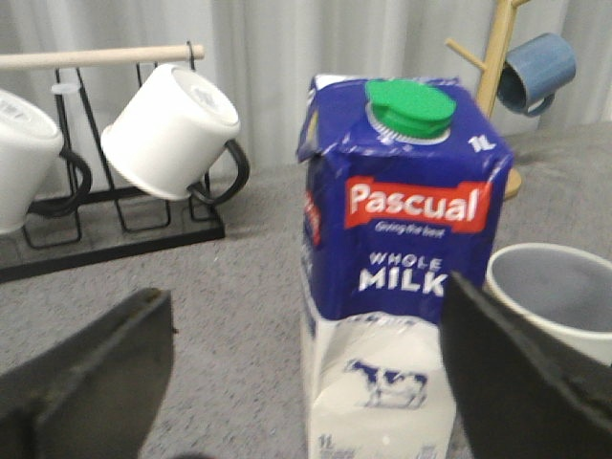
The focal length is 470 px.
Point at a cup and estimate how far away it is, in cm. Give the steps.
Location: (177, 124)
Endpoints: (131, 100), (239, 189)
Span in pixels = sqrt((239 - 131)**2 + (189 - 100)**2) = 140 px
True span ~ 11.5 cm
Distance = focal length * true span / span in pixels = 470 * 11.5 / 140 = 38.6 cm
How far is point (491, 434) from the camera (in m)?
0.087
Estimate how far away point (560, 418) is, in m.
0.068
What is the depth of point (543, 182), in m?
0.595
